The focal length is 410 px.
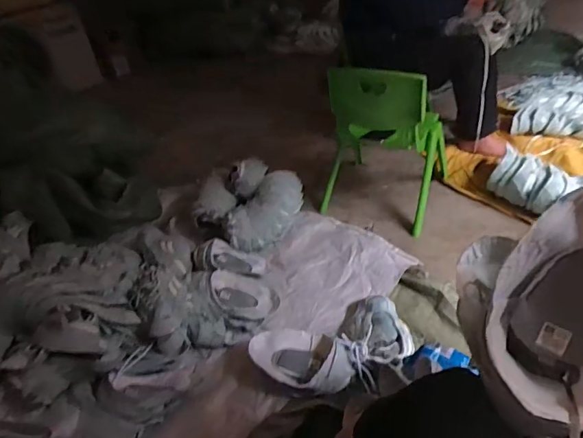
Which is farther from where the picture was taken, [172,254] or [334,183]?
[334,183]

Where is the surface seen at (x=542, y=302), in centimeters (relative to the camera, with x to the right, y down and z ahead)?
(26.5, 8.8, 43.6)

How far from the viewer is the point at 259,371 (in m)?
1.015

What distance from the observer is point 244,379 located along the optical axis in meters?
1.009

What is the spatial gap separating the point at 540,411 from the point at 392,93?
966mm

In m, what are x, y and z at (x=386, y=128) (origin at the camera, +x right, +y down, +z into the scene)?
(0.298, -0.283, 1.296)

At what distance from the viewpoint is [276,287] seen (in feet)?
4.093

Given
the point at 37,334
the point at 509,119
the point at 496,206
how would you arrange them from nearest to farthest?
the point at 37,334
the point at 496,206
the point at 509,119

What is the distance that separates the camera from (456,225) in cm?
131.8

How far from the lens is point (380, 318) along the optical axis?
1.005m

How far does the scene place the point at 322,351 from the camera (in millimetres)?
1007

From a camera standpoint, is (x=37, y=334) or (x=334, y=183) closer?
(x=37, y=334)

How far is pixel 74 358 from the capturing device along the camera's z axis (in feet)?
2.873

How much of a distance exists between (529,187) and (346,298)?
2.348 ft

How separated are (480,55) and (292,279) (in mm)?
1122

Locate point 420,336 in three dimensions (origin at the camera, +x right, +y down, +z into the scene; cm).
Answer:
(33.3, 30.3, 106.2)

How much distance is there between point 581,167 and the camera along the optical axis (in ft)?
5.045

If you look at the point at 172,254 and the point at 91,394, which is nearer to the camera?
the point at 91,394

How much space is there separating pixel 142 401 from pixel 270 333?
1.073 ft

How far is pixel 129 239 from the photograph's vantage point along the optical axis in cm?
134.2

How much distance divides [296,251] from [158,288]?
0.458 meters

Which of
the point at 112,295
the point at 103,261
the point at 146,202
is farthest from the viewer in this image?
the point at 146,202

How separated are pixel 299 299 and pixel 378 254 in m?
0.299
